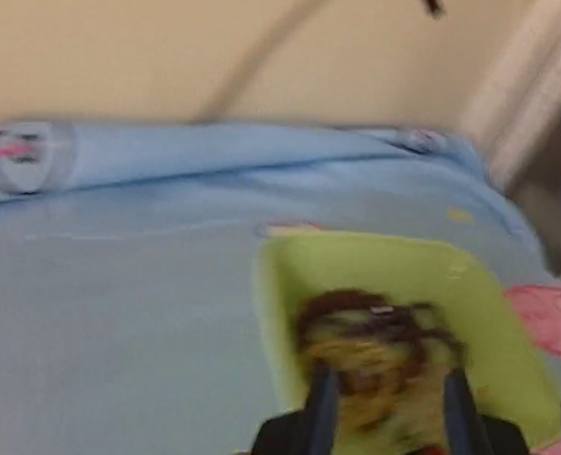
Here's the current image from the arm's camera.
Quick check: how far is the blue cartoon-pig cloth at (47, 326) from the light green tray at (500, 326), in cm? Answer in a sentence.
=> Measured in 3D, the distance from the blue cartoon-pig cloth at (47, 326) to the light green tray at (500, 326) is 29.9 centimeters.
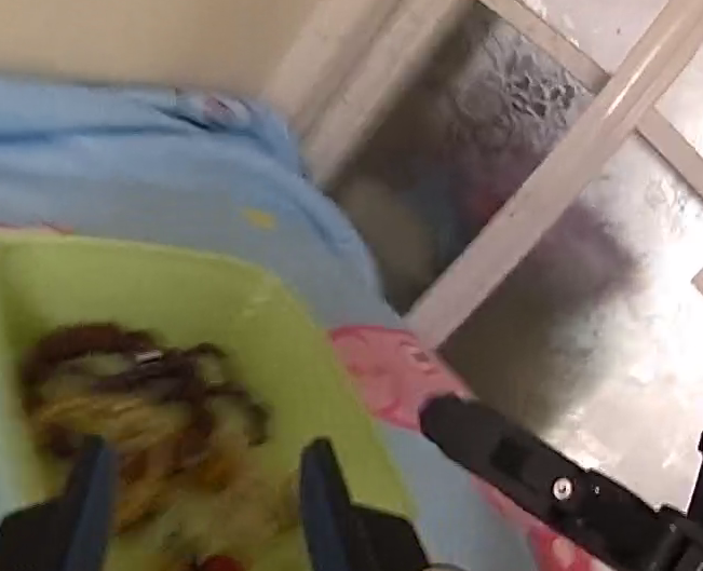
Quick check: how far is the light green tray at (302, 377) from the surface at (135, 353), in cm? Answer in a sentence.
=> Measured in 3D, the distance from the light green tray at (302, 377) to the surface at (135, 353) is 8.4 centimeters.
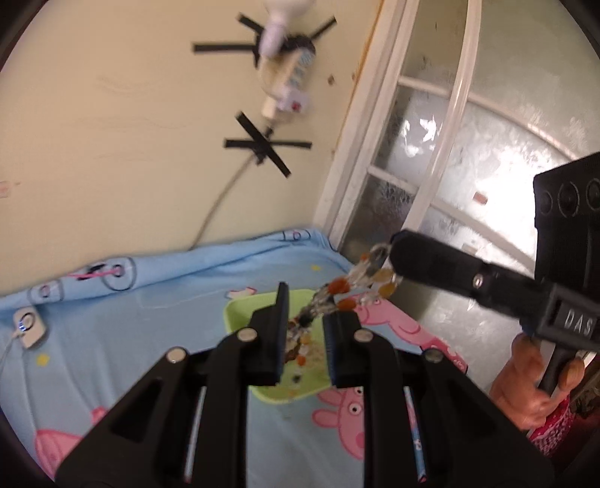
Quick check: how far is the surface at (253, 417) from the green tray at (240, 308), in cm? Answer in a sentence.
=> Measured in 3D, the distance from the surface at (253, 417) to the green tray at (240, 308) is 16.2 centimeters.
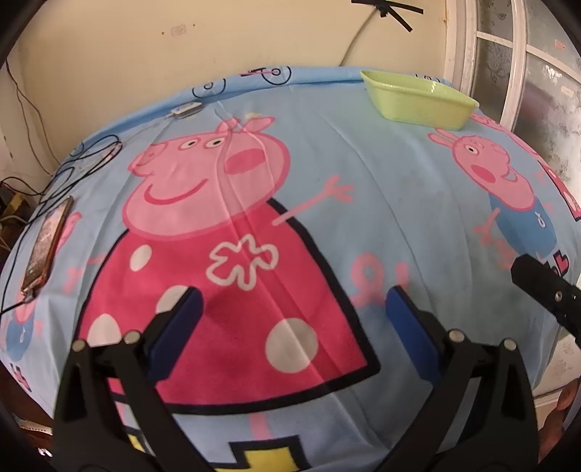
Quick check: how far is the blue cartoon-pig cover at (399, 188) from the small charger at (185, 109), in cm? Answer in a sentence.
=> Measured in 3D, the distance from the blue cartoon-pig cover at (399, 188) to the small charger at (185, 109) is 43.1 centimeters.
